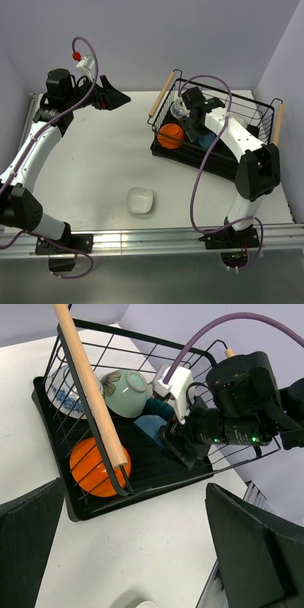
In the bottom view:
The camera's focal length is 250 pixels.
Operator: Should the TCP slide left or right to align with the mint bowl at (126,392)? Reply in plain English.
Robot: The answer is left.
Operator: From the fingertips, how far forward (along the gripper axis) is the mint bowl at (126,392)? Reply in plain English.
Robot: Around 36.0 cm to go.
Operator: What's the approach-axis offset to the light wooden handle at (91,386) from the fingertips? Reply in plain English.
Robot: Around 17.7 cm to go.
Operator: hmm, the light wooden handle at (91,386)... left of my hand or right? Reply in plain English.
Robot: My answer: left.
